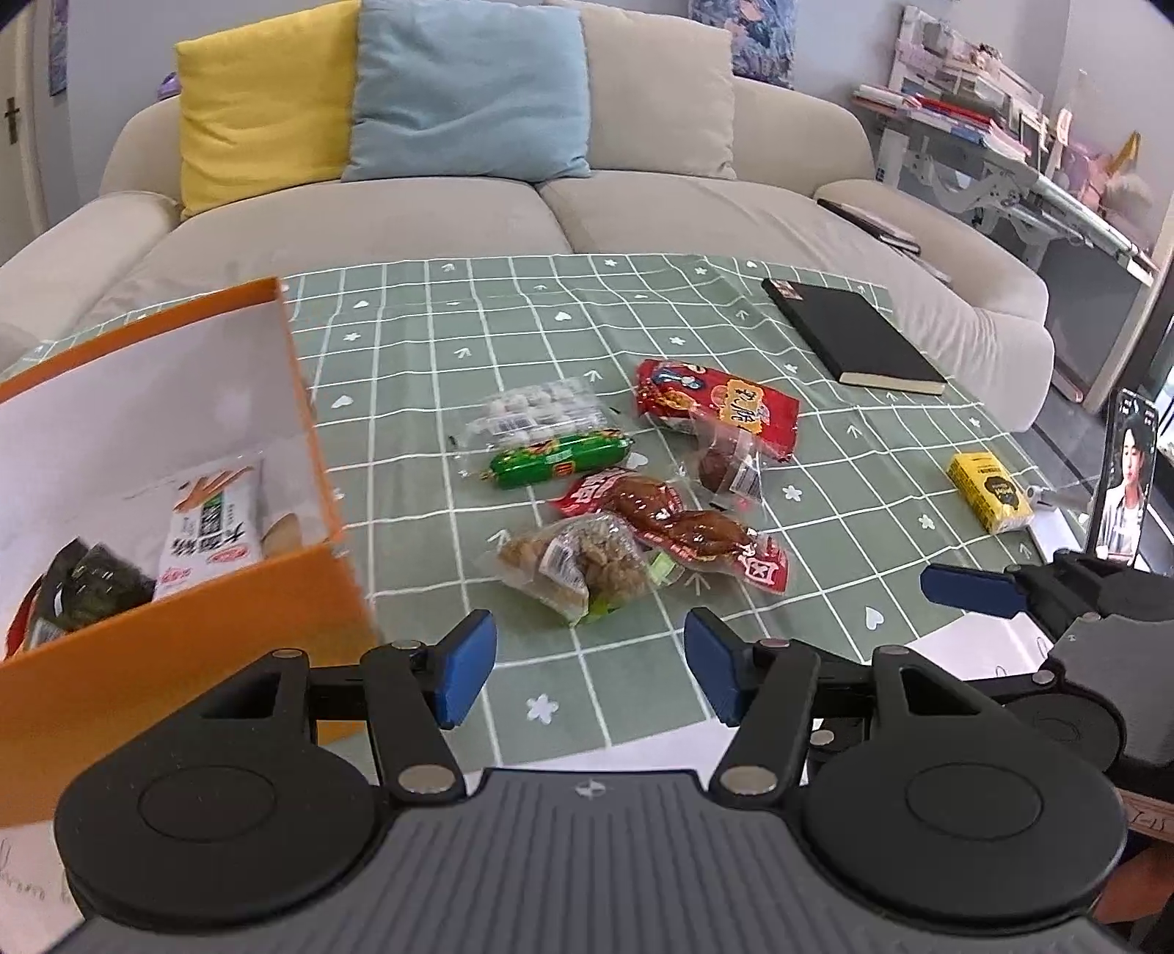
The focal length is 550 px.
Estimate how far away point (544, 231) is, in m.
0.658
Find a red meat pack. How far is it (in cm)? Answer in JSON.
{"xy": [682, 525], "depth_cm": 28.4}
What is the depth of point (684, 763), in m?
0.212
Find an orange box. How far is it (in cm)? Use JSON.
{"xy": [243, 587], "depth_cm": 12.4}
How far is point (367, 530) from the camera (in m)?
0.285
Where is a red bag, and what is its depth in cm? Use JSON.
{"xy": [723, 400], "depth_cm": 36.3}
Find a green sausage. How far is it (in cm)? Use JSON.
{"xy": [559, 458], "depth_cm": 31.5}
